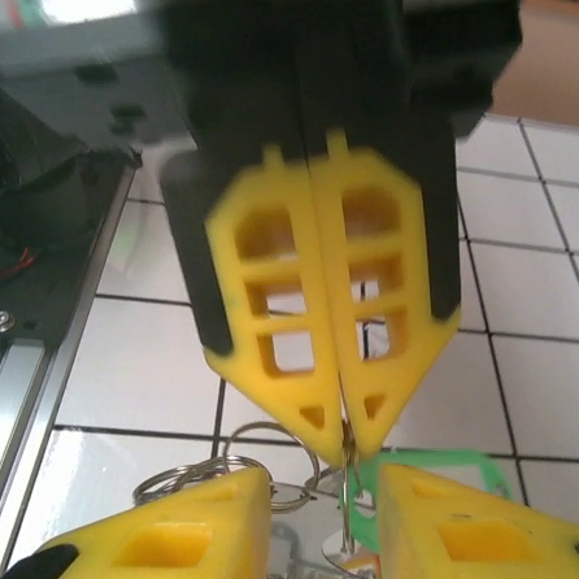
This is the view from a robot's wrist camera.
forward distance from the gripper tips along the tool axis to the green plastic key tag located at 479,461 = 0.188 metres
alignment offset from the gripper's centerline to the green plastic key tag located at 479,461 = right 0.107 metres, then down 0.171 metres
